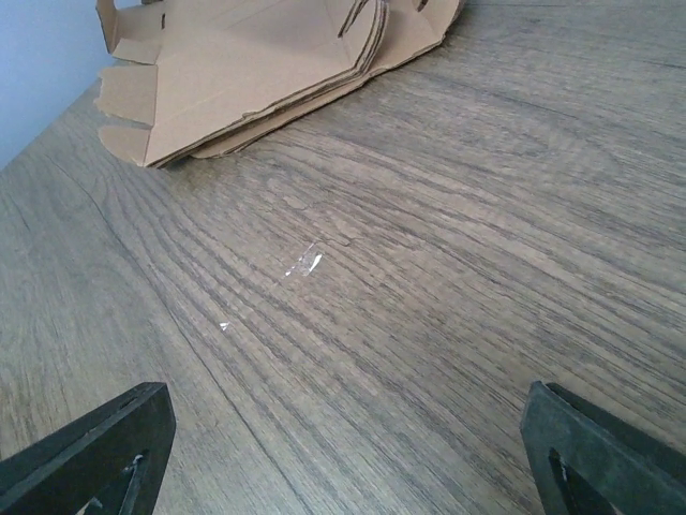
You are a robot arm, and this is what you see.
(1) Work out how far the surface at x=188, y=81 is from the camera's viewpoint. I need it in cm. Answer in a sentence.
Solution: From the viewpoint of this photo, the surface at x=188, y=81 is 36.7 centimeters away.
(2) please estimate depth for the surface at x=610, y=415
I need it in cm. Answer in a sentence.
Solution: From the lens, the surface at x=610, y=415 is about 7.6 centimeters away.
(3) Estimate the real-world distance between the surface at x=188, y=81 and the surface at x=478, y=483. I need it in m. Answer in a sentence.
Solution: The vector from the surface at x=188, y=81 to the surface at x=478, y=483 has a length of 0.371 meters.
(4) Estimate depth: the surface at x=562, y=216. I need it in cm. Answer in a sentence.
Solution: The surface at x=562, y=216 lies at roughly 18.7 centimeters from the camera.
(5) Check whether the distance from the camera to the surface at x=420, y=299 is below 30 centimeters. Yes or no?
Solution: Yes
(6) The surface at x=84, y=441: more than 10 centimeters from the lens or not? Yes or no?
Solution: No
